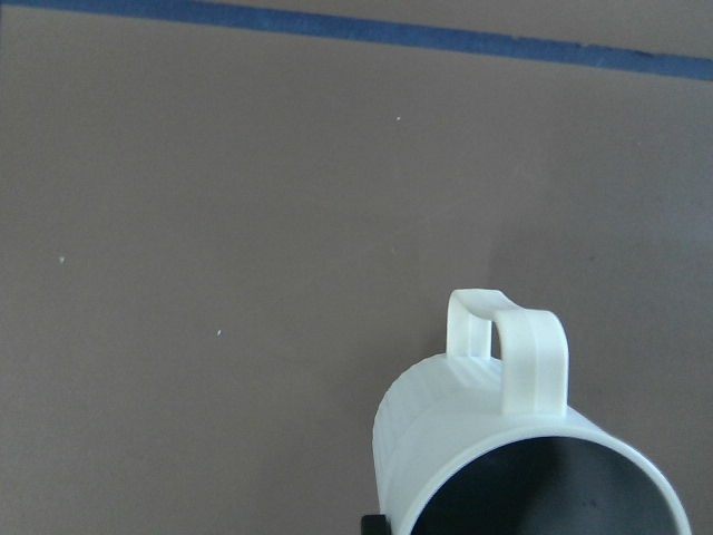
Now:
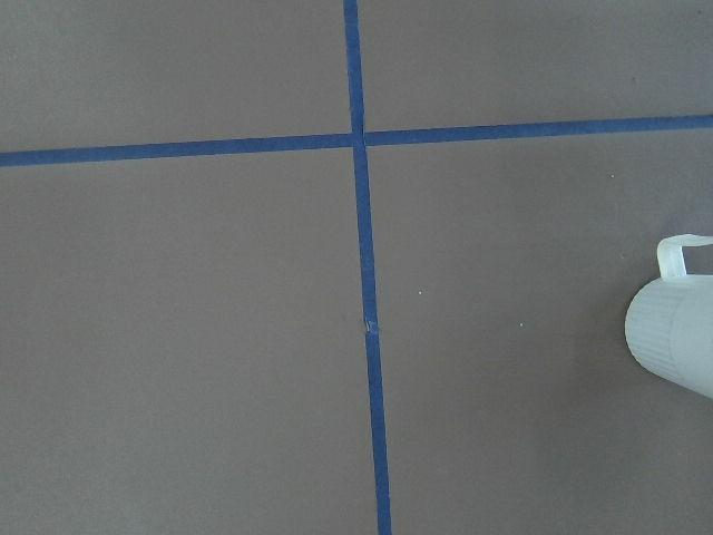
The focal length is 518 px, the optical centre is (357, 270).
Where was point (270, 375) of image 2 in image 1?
out of view
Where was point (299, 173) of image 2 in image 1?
out of view
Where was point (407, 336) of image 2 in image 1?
out of view
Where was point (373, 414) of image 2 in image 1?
out of view
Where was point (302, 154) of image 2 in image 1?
out of view
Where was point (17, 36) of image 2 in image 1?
out of view
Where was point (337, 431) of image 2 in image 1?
out of view
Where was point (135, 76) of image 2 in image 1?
out of view
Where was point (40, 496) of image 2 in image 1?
out of view
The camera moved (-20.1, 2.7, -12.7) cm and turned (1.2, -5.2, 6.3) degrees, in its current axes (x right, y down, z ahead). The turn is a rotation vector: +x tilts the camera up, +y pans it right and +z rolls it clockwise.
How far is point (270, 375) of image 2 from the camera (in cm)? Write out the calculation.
Match in image 1: out of view, so can't triangulate
Estimated depth ≈ 37.8 cm
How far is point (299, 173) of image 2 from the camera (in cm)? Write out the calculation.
Match in image 1: out of view, so can't triangulate
Estimated depth ≈ 37.2 cm
